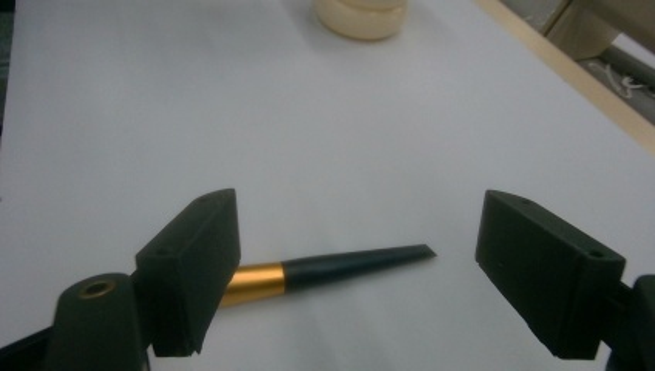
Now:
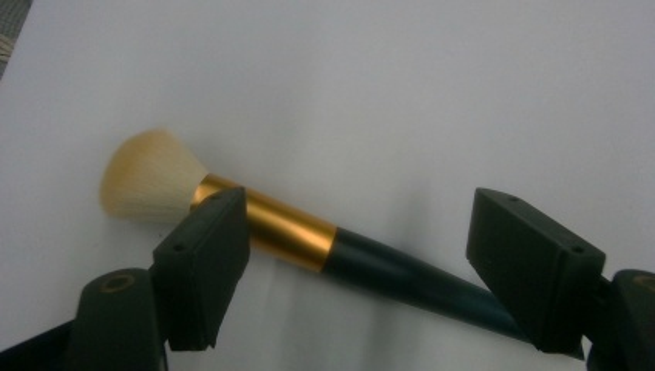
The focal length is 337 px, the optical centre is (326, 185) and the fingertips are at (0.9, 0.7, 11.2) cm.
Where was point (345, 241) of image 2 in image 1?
[300, 263]
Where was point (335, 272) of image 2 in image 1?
[302, 285]
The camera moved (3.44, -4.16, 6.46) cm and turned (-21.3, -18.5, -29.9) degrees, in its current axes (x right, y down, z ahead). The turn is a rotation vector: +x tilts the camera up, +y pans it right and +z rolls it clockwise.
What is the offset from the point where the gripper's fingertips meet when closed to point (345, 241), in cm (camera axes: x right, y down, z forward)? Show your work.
Same point in image 1: (300, 263)
Lens distortion: small
Without the rotation = (300, 263) rotated by (21.3, 18.5, 29.9) degrees = (403, 146)
Parallax in y = 146 − 241 = -95 px
Pixels from centre = 146 − 185 = -39 px
Depth = (focal length × move down − pixels from centre × move ahead) ÷ parallax = (337 × (-4.16) − (-39) × 6.46) ÷ (-95) = (-1401.92 − (-251.94)) ÷ (-95) = -1149.98 ÷ (-95) = 12.1 cm
Right of the camera = (x − centre x) × depth ÷ focal length = (345 − 326) × 12.1 ÷ 337 = 0.7 cm
Down from the camera = (y − centre y) × depth ÷ focal length = (241 − 185) × 12.1 ÷ 337 = 2.0 cm
From the fingertips = (right, down, depth) − fingertips = (0.7, 2.0, 12.1) − (0.9, 0.7, 11.2) = (-0.2, 1.3, 0.9) cm
If I closed now, would that point be between the fingertips? maybe
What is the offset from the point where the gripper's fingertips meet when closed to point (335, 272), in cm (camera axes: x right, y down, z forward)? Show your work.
Same point in image 1: (302, 285)
Lens distortion: small
Without the rotation = (302, 285) rotated by (21.3, 18.5, 29.9) degrees = (394, 165)
Parallax in y = 165 − 272 = -107 px
Pixels from centre = 165 − 185 = -20 px
Depth = (focal length × move down − pixels from centre × move ahead) ÷ parallax = (337 × (-4.16) − (-20) × 6.46) ÷ (-107) = (-1401.92 − (-129.2)) ÷ (-107) = -1272.72 ÷ (-107) = 11.9 cm
Right of the camera = (x − centre x) × depth ÷ focal length = (335 − 326) × 11.9 ÷ 337 = 0.3 cm
Down from the camera = (y − centre y) × depth ÷ focal length = (272 − 185) × 11.9 ÷ 337 = 3.1 cm
From the fingertips = (right, down, depth) − fingertips = (0.3, 3.1, 11.9) − (0.9, 0.7, 11.2) = (-0.6, 2.4, 0.7) cm
If I closed now, would that point be between the fingertips? no
